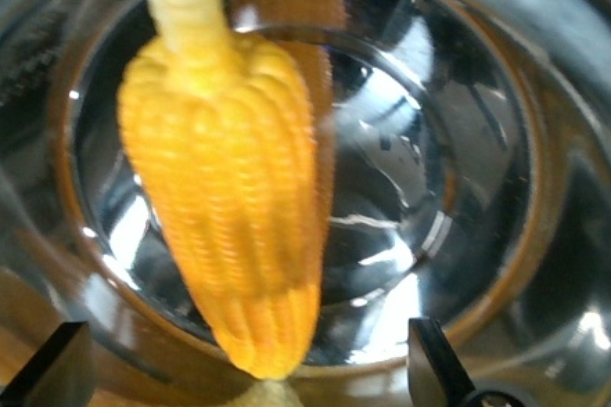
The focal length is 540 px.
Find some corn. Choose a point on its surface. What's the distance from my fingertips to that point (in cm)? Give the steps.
Where the fingertips would meet: pixel (252, 325), depth ~ 16.4 cm
Corn: pixel (215, 108), depth ~ 15.5 cm
Forward = object depth - fingertip depth = 15.5 - 16.4 = -0.9 cm
Right of the fingertips ~ -1.0 cm
Down from the fingertips ~ -6.6 cm
Distance = sqrt(forward**2 + right**2 + down**2) = sqrt((-0.9)**2 + (-1.0)**2 + (-6.6)**2) = 6.7 cm
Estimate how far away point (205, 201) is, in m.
0.17
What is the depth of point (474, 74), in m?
0.23
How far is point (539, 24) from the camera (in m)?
0.12
